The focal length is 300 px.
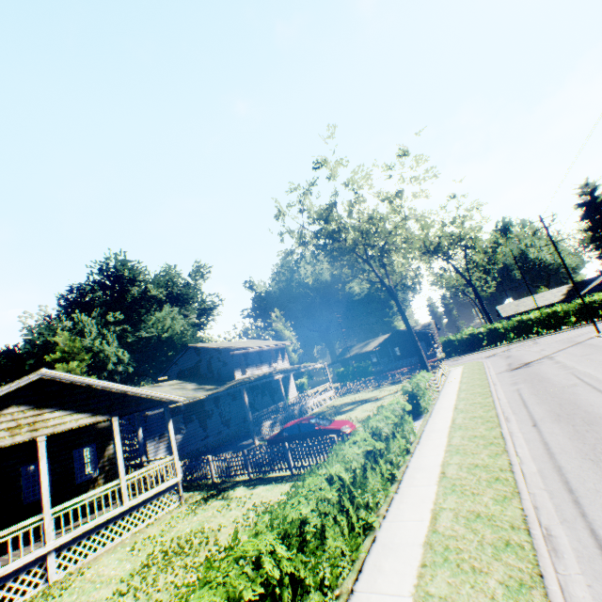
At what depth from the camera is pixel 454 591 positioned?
4.91 m

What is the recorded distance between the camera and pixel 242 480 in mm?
14609

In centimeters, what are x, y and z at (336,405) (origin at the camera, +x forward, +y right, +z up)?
(3009, 353, -1049)

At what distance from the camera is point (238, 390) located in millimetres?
29672

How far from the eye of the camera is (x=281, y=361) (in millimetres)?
37906

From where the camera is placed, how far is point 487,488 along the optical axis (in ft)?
24.9

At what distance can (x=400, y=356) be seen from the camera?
6053cm

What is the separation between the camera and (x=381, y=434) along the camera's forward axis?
1015cm

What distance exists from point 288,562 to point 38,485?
2559cm

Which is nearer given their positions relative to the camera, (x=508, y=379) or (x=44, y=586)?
(x=44, y=586)

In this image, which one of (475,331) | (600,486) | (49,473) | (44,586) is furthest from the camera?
(475,331)

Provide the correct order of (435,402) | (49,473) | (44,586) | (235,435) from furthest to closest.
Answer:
(235,435), (435,402), (49,473), (44,586)

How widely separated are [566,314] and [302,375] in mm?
44082

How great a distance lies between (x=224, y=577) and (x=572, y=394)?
1552 cm

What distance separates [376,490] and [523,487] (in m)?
3.46

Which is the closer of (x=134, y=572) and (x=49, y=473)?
(x=134, y=572)

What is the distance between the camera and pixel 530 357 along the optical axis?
25.1 metres

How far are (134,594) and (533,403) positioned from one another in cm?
1601

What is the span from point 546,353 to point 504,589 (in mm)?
26771

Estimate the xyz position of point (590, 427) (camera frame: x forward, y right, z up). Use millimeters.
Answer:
(9516, 9144, -4000)

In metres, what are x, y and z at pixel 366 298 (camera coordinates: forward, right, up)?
(74.06, 16.09, 0.58)

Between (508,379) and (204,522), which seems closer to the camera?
(204,522)

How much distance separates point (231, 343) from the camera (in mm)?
35219
